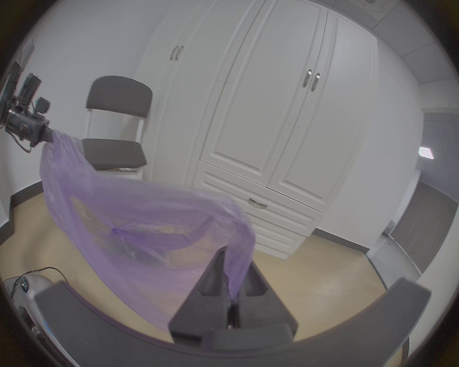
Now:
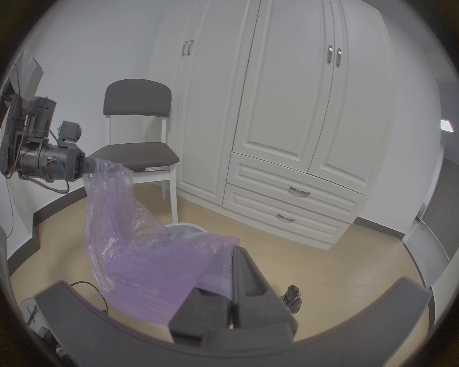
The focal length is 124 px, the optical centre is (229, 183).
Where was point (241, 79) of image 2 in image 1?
[217, 92]
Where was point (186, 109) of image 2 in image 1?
[163, 113]
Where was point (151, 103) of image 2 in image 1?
[131, 102]
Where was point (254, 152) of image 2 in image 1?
[219, 162]
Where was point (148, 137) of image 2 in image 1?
[124, 135]
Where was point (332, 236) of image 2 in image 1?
[289, 247]
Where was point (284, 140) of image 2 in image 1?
[247, 154]
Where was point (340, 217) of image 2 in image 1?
[297, 230]
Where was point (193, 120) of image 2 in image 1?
[168, 124]
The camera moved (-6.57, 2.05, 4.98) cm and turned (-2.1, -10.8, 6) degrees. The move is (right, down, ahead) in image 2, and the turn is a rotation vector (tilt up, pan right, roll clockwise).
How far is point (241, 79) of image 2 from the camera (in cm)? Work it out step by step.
In image 1: (217, 92)
Lens distortion: too large to triangulate
Estimated depth ≈ 49.2 cm
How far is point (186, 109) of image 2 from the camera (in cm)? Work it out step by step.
In image 1: (163, 113)
Lens distortion: too large to triangulate
Estimated depth ≈ 65.2 cm
